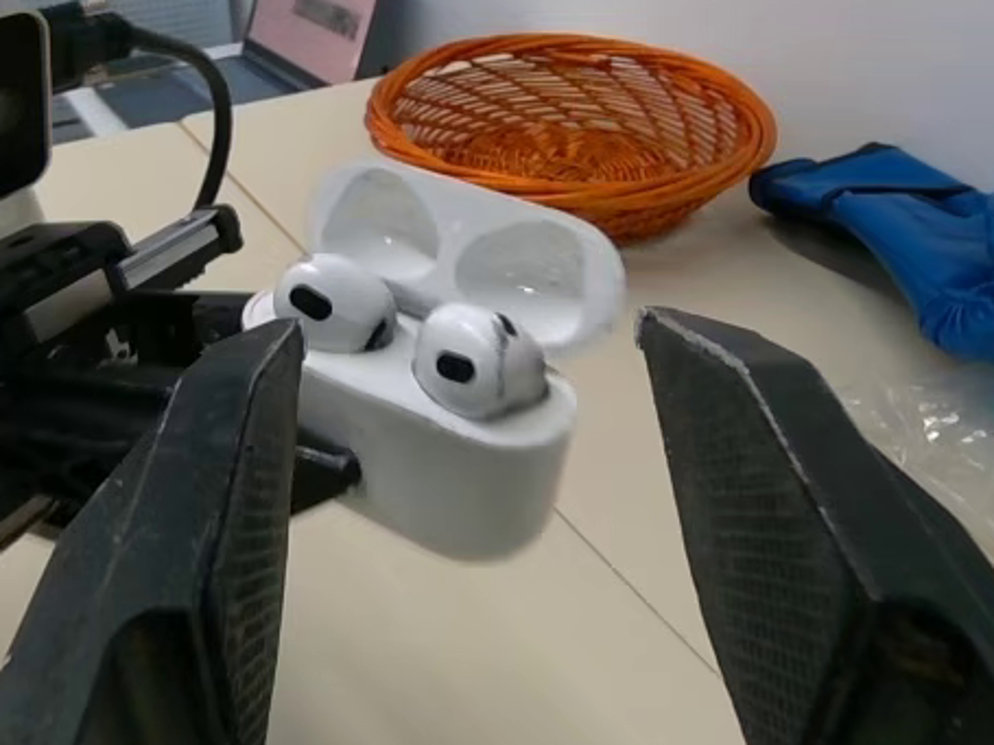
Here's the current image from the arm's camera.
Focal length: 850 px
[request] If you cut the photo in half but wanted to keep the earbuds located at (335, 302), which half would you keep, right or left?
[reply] Left.
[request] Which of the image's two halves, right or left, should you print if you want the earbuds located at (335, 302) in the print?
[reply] Left.
